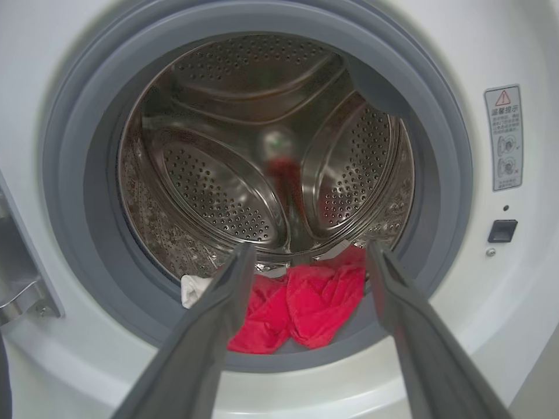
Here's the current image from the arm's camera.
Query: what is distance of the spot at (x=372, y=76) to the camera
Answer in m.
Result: 0.179
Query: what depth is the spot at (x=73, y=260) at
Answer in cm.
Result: 22.1
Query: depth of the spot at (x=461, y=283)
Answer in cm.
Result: 23.9
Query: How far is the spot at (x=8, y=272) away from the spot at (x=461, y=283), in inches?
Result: 14.1
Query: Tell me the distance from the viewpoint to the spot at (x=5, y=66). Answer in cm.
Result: 16.5
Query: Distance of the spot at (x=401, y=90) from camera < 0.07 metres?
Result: no
